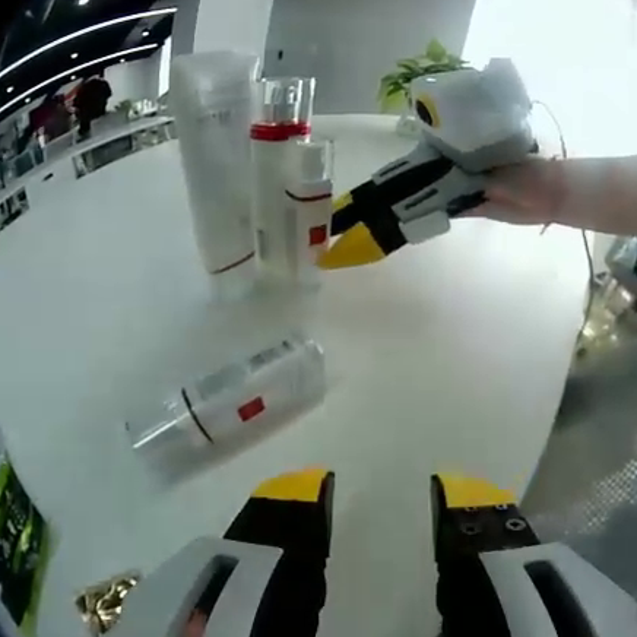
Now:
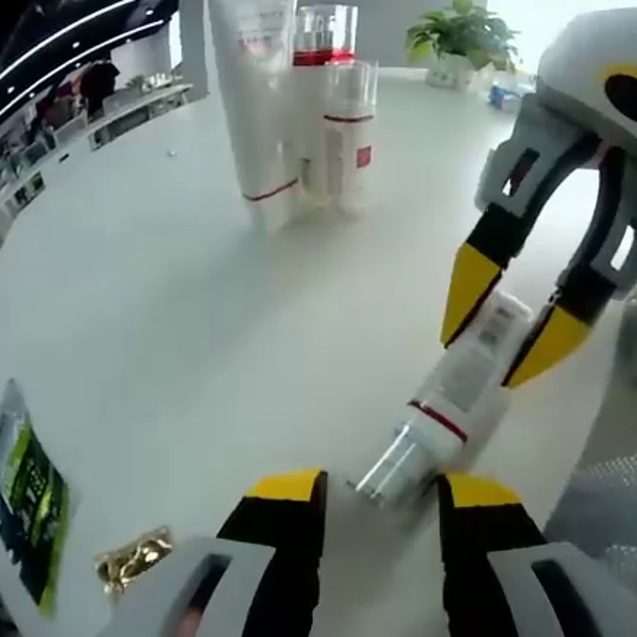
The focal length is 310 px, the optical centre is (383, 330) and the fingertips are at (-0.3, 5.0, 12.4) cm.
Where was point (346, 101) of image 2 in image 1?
[302, 180]
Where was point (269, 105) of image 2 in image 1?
[228, 180]
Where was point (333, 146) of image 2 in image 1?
[289, 223]
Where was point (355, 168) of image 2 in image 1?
[308, 246]
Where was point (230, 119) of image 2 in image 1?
[191, 192]
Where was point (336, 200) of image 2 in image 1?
[291, 274]
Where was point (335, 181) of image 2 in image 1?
[290, 257]
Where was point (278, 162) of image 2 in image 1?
[236, 236]
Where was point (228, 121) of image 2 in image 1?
[190, 195]
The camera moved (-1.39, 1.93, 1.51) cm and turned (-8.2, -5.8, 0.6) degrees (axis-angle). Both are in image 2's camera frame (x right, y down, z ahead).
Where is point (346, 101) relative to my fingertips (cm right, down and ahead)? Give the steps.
In image 1: (302, 180)
Lens distortion: too large to triangulate
Estimated depth ≈ 15.1 cm
Right of the camera ≈ -2.3 cm
Down from the camera ≈ -14.1 cm
From the fingertips = (right, down, depth) - fingertips = (-2.3, -14.1, 15.1) - (-0.3, 5.0, 12.4) = (-2.0, -19.1, 2.7) cm
Is that point where the fingertips would close? no
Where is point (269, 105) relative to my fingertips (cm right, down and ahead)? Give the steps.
In image 1: (228, 180)
Lens distortion: too large to triangulate
Estimated depth ≈ 13.7 cm
Right of the camera ≈ -6.7 cm
Down from the camera ≈ -13.2 cm
From the fingertips = (right, down, depth) - fingertips = (-6.7, -13.2, 13.7) - (-0.3, 5.0, 12.4) = (-6.4, -18.2, 1.3) cm
Is that point where the fingertips would close? no
